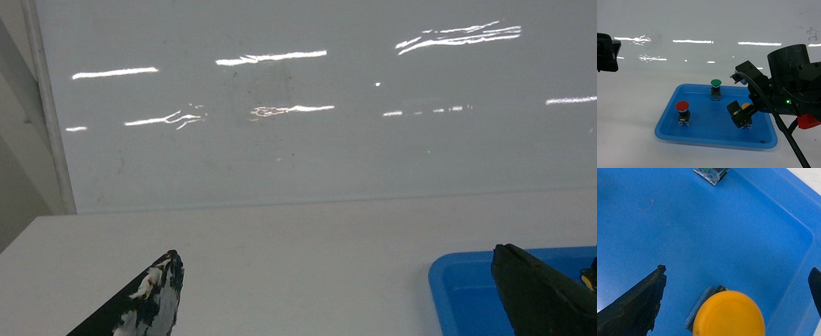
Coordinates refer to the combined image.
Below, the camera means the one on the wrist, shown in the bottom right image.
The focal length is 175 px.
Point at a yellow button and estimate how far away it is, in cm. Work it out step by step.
Pixel: (729, 315)
Edges: (697, 312), (761, 312)
Size in the image = 761 - 697 = 64 px
Physical size ~ 3.5 cm
Depth = focal length * physical size / size in the image = 175 * 3.5 / 64 = 9.6 cm
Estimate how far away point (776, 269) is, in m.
0.188
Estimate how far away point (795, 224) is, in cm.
21.2
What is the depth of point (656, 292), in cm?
8.7
